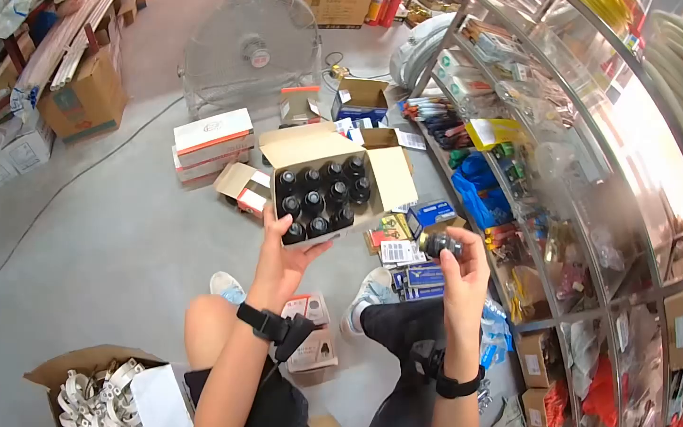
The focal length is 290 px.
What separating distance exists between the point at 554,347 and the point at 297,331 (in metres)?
1.10

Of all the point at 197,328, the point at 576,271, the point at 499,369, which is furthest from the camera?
the point at 499,369

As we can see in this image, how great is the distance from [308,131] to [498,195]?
0.87 m

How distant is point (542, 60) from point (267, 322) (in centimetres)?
92.5

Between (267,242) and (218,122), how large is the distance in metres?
0.75

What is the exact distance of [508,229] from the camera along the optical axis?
3.373 feet

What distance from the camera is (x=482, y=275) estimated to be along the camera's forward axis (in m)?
0.30

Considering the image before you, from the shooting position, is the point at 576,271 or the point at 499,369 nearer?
the point at 576,271

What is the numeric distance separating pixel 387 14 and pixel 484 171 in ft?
4.25

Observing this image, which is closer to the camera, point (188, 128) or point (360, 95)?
point (188, 128)

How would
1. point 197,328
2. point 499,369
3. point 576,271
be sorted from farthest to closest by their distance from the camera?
point 499,369, point 576,271, point 197,328

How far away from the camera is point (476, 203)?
1026mm

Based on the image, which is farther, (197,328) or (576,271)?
(576,271)

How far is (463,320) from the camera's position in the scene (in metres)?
0.29

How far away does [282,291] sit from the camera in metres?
0.35

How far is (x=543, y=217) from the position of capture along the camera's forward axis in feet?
2.70

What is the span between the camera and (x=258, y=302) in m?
0.33

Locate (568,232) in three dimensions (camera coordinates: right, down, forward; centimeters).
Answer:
(75.3, 4.8, 74.6)

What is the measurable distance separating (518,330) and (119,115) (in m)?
1.96

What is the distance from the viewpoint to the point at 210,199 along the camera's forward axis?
3.155 ft

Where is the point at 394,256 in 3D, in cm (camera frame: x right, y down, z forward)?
(18.9, 15.1, 102.3)

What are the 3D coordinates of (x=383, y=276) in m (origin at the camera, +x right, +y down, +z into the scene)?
(0.147, 0.214, 0.979)

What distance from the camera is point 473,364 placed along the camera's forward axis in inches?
11.40
